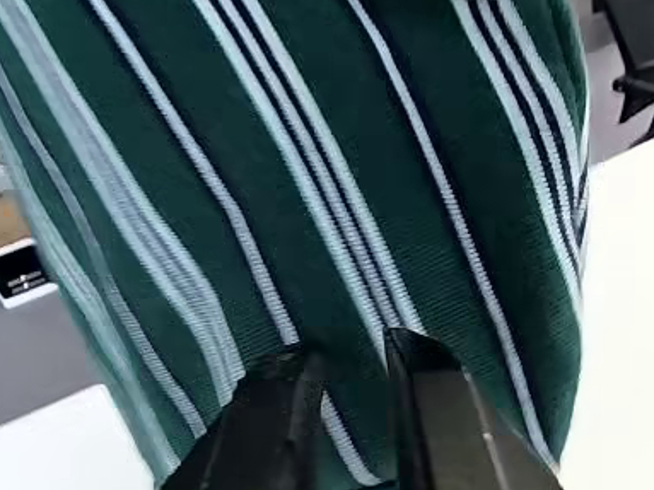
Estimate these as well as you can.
The camera is separated from the spot at pixel <367, 238> by 0.107 m.
Out of the spot at pixel <311, 176> and the spot at pixel <439, 364>, closest to the camera is the spot at pixel <439, 364>.
The spot at pixel <202, 46> is at a depth of 0.112 m.
Of the spot at pixel <152, 303> and the spot at pixel <499, 429>, the more remote from the camera is the spot at pixel <152, 303>.
